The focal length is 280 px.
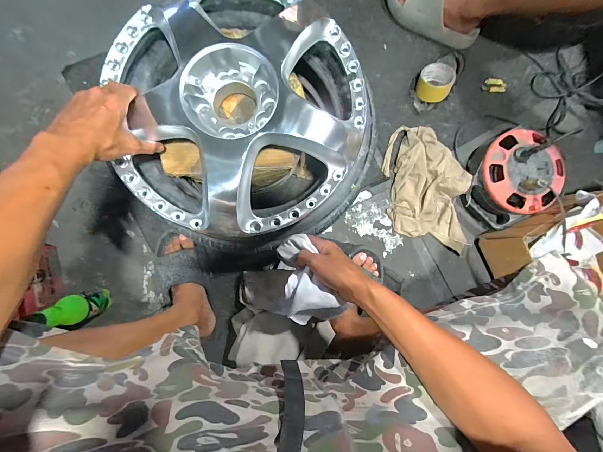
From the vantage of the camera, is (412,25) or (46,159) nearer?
(46,159)

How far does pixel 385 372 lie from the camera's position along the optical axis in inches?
14.47

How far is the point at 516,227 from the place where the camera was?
2.145 ft

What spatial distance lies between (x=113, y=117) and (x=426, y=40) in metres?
0.790

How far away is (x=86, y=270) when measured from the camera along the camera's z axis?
0.650 metres

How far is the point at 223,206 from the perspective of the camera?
21.46 inches

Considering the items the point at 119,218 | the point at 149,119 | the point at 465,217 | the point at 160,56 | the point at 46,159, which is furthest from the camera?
the point at 465,217

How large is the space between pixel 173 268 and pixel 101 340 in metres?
0.220

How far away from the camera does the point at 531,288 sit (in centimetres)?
38.5

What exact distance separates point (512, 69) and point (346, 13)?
0.504m

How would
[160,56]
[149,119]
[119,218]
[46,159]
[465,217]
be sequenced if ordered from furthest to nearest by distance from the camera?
1. [465,217]
2. [119,218]
3. [160,56]
4. [149,119]
5. [46,159]

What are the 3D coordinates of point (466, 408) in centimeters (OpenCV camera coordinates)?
(17.8, 19.7, 30.0)

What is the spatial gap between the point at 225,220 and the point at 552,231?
0.672 m

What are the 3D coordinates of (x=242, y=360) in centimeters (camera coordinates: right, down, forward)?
(-12.3, 28.3, 58.5)

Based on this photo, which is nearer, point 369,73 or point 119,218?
point 119,218

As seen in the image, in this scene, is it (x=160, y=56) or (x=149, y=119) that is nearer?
(x=149, y=119)

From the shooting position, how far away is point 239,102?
51.5 cm

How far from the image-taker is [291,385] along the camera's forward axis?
31.7 cm

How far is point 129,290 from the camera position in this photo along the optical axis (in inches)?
26.03

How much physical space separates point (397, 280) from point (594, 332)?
15.47 inches

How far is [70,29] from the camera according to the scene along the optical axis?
2.232ft

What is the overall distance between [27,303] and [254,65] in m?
0.625

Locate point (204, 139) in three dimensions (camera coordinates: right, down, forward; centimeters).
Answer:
(-14.7, -13.3, 42.5)
